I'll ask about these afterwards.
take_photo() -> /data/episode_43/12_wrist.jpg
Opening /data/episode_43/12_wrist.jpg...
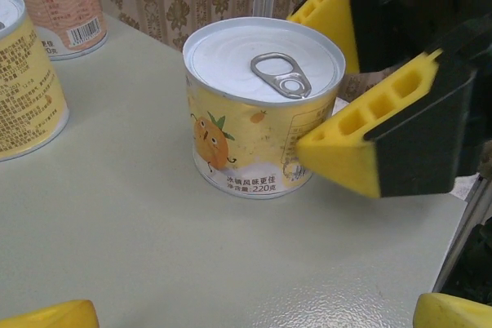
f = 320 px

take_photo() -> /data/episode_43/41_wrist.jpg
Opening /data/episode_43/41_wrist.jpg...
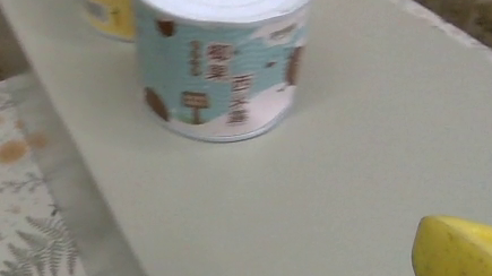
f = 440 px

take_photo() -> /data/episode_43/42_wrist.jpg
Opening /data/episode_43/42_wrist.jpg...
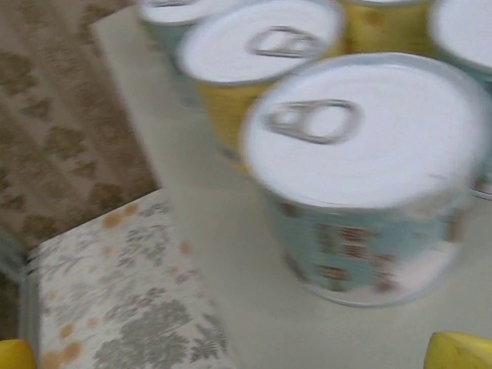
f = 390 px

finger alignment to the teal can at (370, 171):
right by 4.2 cm, up by 3.2 cm
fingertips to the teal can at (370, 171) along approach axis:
4.0 cm
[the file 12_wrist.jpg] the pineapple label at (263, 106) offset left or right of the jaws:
right by 0.3 cm
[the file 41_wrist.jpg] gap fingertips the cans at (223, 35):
7.7 cm
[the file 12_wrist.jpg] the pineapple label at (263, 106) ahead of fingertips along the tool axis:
5.9 cm
